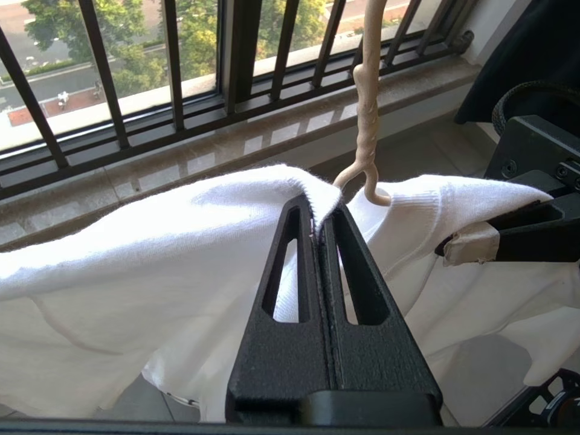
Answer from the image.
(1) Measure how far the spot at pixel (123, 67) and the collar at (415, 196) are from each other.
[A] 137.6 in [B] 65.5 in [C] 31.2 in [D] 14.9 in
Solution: C
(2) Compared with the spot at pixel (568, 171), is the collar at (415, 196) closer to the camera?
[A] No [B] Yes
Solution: B
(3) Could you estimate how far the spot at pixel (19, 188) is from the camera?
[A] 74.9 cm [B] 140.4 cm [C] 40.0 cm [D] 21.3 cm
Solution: A
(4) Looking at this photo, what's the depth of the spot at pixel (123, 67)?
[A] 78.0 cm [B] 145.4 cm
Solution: A
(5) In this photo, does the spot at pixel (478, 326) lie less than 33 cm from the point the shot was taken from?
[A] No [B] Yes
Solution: B
